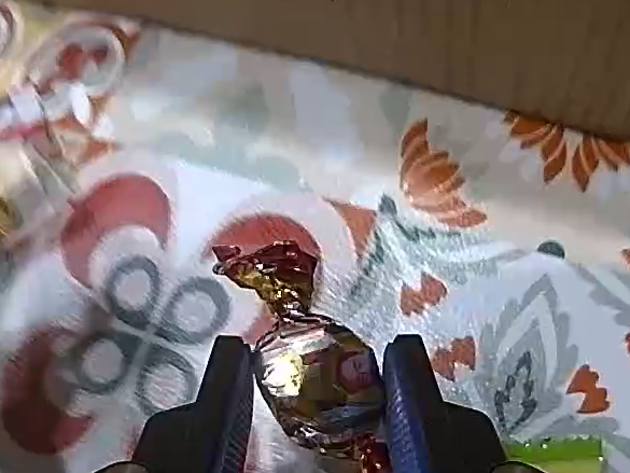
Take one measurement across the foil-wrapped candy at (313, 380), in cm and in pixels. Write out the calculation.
True size: about 2.1 cm
Opposite edges: (269, 408), (368, 347)
Size in the image = sqrt((368 - 269)^2 + (408 - 347)^2) = 116 px
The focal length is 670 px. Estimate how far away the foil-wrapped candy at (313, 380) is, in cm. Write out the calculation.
Depth = focal length * true size / size in the image = 670 * 2.1 / 116 = 12.1 cm
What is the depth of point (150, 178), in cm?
18.4
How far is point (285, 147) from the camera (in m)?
0.182
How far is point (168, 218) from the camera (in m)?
0.177
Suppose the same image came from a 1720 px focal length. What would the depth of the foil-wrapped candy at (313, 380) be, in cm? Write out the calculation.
Depth = focal length * true size / size in the image = 1720 * 2.1 / 116 = 31.1 cm
